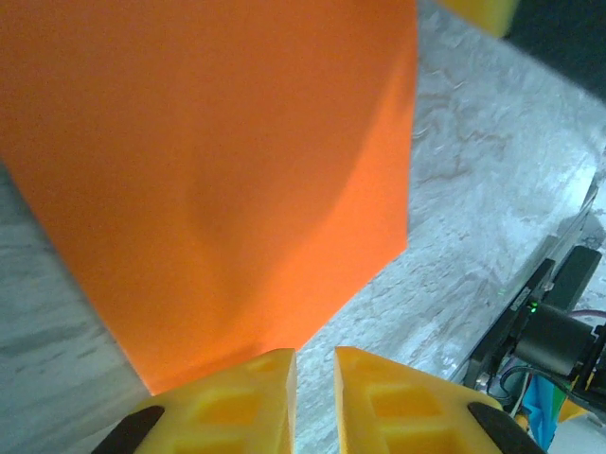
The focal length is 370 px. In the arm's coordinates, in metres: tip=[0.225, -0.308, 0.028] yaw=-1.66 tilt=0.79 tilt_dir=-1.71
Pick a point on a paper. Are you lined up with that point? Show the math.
Paper: at (219, 180)
Spot straight below the gripper: (269, 332)
Offset right in the image ~ -0.010 m
Offset up in the image ~ 0.048 m
Image right, in the arm's axes = (cos(yaw), sin(yaw)) = (cos(-1.66), sin(-1.66)) = (-0.089, -0.996)
Image up, in the arm's axes = (-sin(yaw), cos(yaw)) = (0.996, -0.089)
Move = offset right * image right + offset up * image up = -0.010 * (-0.089, -0.996) + 0.048 * (0.996, -0.089) = (0.049, 0.006) m
Target = tip + move = (0.225, -0.308) + (0.049, 0.006) = (0.274, -0.302) m
Distance to move = sqrt(0.049**2 + 0.006**2) = 0.049 m
Lined up (within 0.02 m)? 0.049 >= 0.02, so no
